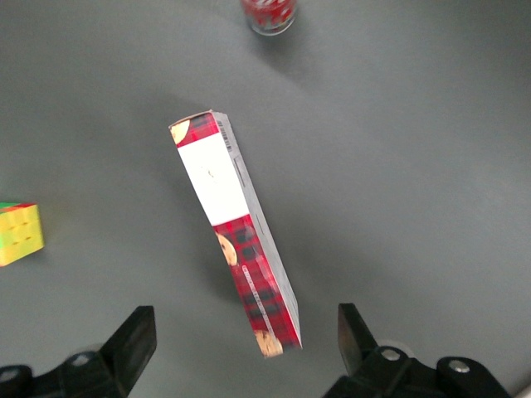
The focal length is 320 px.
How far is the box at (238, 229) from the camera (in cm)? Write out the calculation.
Physical size ≈ 22.4 cm
Edge pixels: (195, 114), (283, 349)
Apparent size = √((283 − 195)² + (349 − 114)²) = 251 px
Depth = focal length × physical size ÷ apparent size = 320 × 22.4 ÷ 251 = 28.6 cm
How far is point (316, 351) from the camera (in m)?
0.393
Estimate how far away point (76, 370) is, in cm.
9.9
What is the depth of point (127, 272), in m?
0.382
